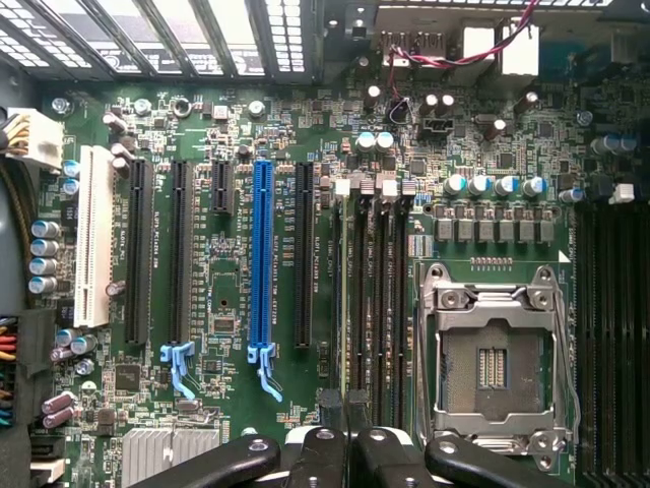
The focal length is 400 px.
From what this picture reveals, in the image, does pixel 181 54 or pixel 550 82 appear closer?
pixel 181 54

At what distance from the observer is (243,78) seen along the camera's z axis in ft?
0.67

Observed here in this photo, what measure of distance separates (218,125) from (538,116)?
169 mm

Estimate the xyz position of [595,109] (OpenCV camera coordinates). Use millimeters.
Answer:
(145, -75, 211)

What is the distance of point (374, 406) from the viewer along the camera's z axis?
7.87 inches

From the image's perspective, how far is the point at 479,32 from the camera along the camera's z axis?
18.1cm

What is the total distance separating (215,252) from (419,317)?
4.29 inches

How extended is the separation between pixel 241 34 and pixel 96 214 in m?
0.11

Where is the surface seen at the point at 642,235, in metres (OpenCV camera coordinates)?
(0.166, -0.007, 0.207)

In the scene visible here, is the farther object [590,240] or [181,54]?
[590,240]

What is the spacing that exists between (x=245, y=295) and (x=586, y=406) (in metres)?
0.18

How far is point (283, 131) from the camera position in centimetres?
20.8

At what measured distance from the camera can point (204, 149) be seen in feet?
0.68

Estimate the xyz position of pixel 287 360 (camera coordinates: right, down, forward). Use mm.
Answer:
(-18, 57, 203)

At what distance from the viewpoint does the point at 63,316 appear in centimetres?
19.8

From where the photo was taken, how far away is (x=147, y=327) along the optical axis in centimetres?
19.9

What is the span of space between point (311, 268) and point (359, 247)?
27 mm

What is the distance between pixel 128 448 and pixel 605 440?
237 mm

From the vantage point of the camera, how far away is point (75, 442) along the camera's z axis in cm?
19.9

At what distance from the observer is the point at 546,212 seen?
208 mm
